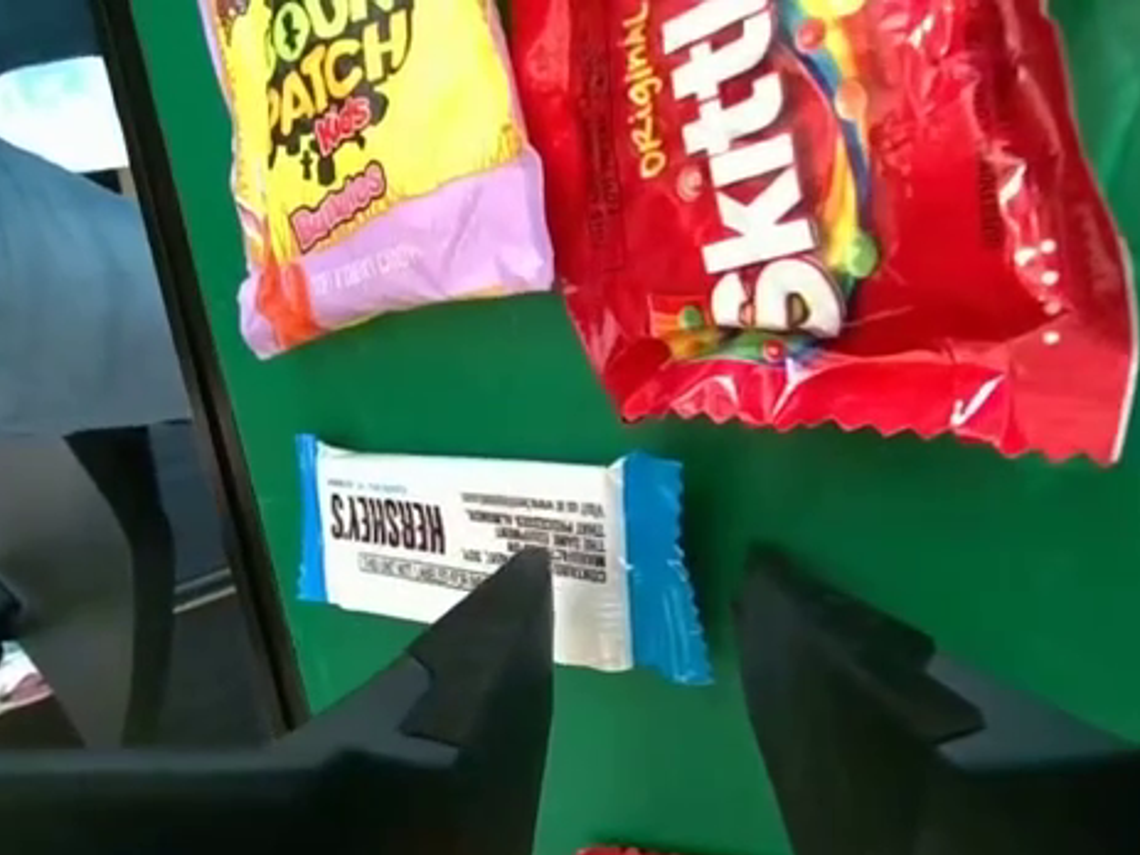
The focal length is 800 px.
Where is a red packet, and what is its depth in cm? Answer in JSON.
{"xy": [838, 222], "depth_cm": 8.5}
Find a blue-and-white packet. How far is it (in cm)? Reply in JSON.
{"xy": [481, 548], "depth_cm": 13.2}
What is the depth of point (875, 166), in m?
0.082
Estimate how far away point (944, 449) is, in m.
0.091
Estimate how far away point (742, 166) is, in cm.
9.0
